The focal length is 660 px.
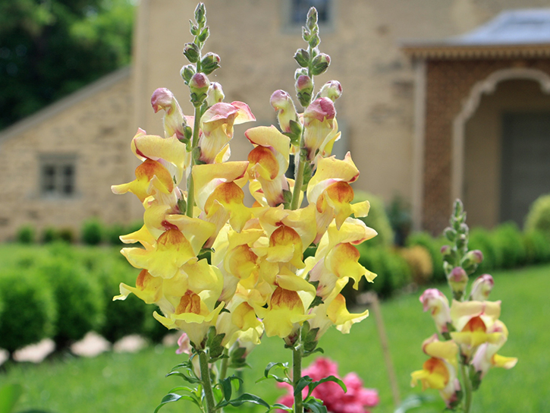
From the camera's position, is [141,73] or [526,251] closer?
[526,251]

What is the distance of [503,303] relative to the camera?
20.9 ft

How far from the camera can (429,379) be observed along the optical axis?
135 cm

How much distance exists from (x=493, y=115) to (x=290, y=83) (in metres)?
3.80

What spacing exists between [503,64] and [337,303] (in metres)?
10.8

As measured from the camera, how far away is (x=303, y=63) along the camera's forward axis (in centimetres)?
96

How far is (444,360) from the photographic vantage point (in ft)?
4.53

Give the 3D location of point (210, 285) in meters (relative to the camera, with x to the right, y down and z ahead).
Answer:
(-0.09, 0.11, 0.90)

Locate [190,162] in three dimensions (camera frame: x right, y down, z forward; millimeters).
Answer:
(-130, -68, 1004)

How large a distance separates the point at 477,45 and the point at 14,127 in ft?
30.2

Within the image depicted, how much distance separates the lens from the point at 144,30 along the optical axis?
12784 mm

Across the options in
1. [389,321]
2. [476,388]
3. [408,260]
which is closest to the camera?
[476,388]

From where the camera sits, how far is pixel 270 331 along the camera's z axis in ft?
2.91

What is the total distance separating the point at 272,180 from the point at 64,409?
282cm

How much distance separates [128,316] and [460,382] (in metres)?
3.86

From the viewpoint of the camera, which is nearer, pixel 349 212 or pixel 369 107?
pixel 349 212

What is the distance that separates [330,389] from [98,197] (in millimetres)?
11916

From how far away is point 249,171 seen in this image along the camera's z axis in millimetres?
956

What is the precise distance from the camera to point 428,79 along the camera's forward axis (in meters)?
11.1

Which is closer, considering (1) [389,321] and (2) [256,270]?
(2) [256,270]

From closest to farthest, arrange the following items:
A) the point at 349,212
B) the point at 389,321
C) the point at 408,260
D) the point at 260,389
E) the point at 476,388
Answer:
the point at 349,212 < the point at 476,388 < the point at 260,389 < the point at 389,321 < the point at 408,260

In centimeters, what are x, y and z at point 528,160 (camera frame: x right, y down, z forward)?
(465, -84, 1212)

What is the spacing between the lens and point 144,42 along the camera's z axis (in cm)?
1276
